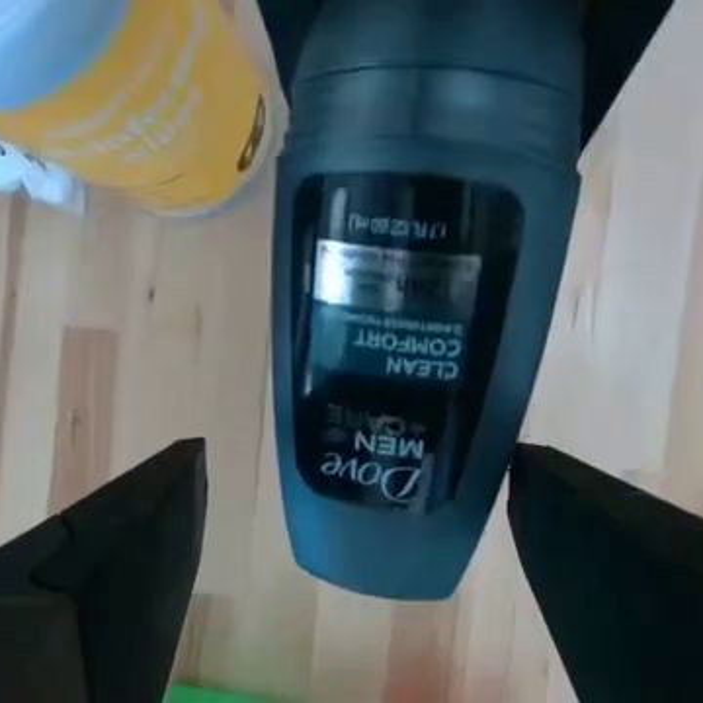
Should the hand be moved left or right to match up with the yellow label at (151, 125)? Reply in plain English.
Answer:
Left, that's it.
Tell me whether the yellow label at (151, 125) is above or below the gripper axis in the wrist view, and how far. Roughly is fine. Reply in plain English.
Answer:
Jog 0.05 m up.
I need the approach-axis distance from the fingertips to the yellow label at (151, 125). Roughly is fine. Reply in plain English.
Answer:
I'd say 0.16 m.
